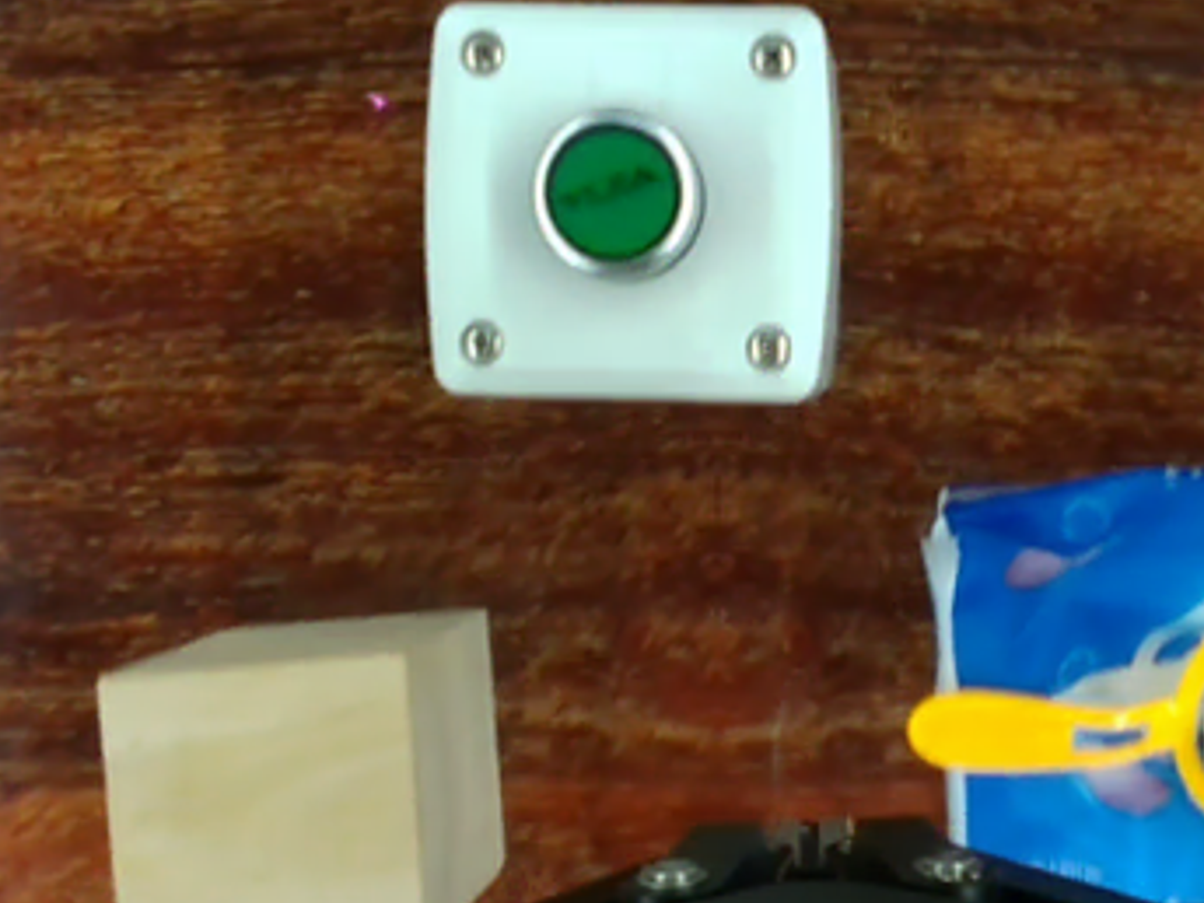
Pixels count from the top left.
To fit around the green button at pixel x=610, y=176, the fingers should spread 0.9 inches.
The green button at pixel x=610, y=176 lies at roughly 10.8 inches from the camera.
Along the camera's viewing axis, the large wooden cube at pixel x=299, y=736 is 12.1 inches out.
